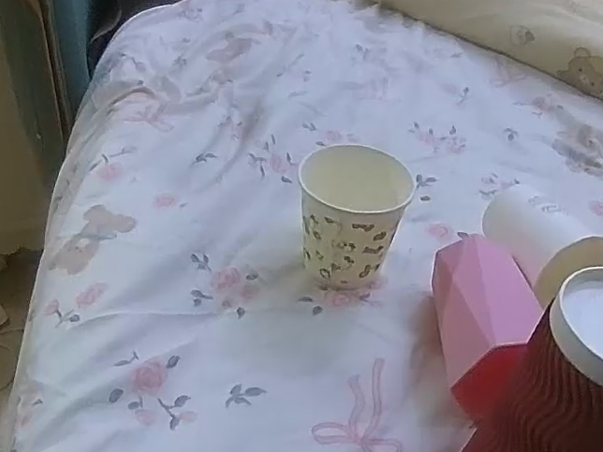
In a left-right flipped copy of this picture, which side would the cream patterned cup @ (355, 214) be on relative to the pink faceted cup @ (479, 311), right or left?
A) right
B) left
A
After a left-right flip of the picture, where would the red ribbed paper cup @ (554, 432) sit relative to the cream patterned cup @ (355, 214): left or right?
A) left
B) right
A
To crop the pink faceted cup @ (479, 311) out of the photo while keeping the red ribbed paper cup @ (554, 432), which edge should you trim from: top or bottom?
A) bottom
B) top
B
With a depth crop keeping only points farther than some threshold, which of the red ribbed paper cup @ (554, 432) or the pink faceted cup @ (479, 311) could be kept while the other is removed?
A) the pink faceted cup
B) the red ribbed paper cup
A
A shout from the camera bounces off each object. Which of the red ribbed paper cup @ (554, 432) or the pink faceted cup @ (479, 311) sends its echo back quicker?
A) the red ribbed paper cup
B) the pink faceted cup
A
